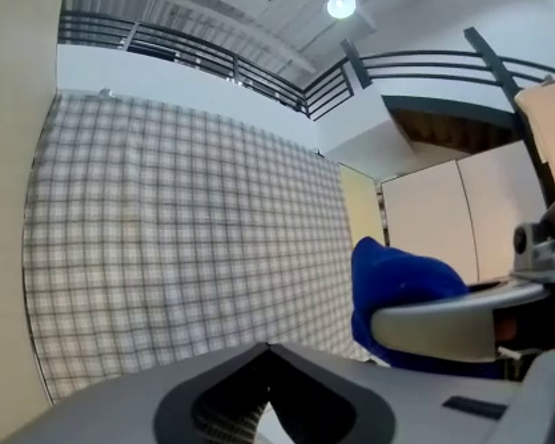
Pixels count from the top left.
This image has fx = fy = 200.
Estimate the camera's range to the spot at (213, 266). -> About 0.766 metres from the camera.
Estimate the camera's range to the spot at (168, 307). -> About 0.618 metres from the camera.
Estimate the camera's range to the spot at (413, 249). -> About 1.654 metres from the camera.
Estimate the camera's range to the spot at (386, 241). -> About 1.848 metres from the camera.
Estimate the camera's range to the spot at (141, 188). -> About 0.664 metres from the camera.
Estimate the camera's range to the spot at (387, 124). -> About 1.856 metres from the camera.
